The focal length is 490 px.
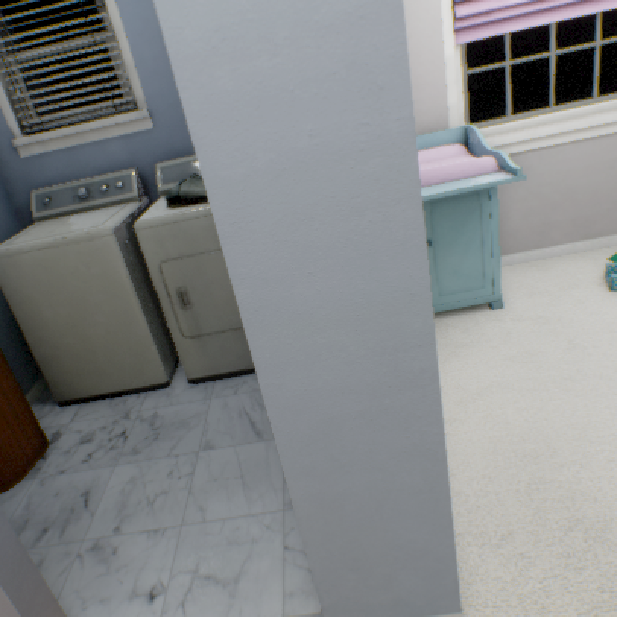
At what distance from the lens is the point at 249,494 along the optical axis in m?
1.96

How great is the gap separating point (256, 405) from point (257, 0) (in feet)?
6.59

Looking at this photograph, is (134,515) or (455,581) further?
(134,515)

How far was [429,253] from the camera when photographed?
271 cm

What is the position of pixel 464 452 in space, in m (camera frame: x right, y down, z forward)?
(0.60, 0.56, 1.96)

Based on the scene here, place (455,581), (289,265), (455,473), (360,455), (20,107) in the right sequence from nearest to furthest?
(289,265) → (360,455) → (455,581) → (455,473) → (20,107)

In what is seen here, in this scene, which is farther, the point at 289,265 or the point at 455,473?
the point at 455,473

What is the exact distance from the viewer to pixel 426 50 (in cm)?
275

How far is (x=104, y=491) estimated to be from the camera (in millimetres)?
2113

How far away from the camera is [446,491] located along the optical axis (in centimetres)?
117

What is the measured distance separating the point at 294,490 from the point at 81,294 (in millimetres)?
1840

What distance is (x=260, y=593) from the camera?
5.19ft

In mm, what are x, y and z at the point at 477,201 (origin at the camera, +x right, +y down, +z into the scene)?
(886, -569, 2594)

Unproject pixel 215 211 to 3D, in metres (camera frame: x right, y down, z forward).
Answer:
(-0.17, -0.17, 0.85)

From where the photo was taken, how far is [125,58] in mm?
2675

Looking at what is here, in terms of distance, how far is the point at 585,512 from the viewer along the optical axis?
64.8 inches

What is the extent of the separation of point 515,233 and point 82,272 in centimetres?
267

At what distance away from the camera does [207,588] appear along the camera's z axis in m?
1.63

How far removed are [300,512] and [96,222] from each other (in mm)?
1967

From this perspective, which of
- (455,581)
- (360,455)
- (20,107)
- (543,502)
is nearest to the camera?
(360,455)

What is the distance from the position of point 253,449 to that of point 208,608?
70 cm

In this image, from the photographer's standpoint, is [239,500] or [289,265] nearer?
[289,265]

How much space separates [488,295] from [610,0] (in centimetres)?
176
